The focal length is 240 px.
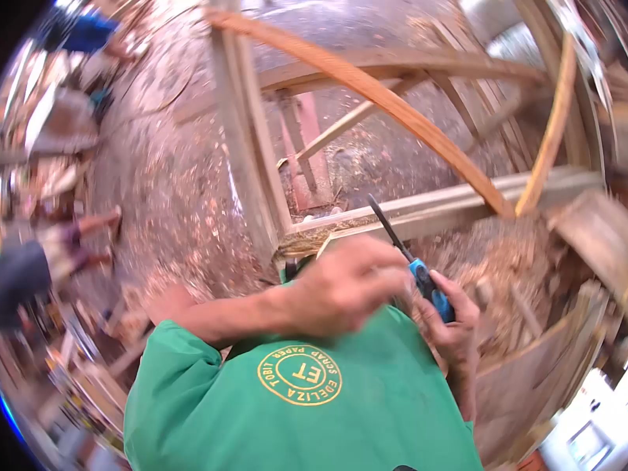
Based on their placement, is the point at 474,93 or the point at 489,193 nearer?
the point at 489,193

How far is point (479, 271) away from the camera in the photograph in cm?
133.5

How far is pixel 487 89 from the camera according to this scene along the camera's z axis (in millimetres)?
1074

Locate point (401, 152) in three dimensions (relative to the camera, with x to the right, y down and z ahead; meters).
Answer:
(0.478, -0.466, 1.222)

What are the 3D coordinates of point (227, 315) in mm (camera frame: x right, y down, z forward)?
(-112, 100, 282)

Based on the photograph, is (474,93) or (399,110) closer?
(399,110)

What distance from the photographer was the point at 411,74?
0.474 meters

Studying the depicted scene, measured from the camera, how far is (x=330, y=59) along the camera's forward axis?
11.62 inches

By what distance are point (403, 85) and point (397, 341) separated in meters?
0.623

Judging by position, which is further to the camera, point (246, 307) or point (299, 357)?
point (246, 307)

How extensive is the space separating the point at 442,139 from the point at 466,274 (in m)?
1.375

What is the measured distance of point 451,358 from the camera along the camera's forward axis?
0.901ft

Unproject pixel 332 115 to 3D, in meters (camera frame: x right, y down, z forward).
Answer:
(0.089, -0.671, 1.229)

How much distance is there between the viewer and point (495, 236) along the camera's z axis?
1293 mm

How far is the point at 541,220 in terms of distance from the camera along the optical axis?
119.5 cm

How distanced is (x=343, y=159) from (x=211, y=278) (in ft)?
3.692

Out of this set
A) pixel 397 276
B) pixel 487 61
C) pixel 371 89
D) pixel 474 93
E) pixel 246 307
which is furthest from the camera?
pixel 474 93

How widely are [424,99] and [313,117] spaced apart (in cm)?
67.4

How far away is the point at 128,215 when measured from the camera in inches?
55.74

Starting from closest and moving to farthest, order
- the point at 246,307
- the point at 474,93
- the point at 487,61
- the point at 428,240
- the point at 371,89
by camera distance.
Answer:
the point at 246,307 → the point at 371,89 → the point at 487,61 → the point at 474,93 → the point at 428,240

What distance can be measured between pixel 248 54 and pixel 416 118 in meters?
0.354

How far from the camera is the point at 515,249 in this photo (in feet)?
4.206

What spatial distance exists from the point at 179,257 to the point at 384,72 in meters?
1.570
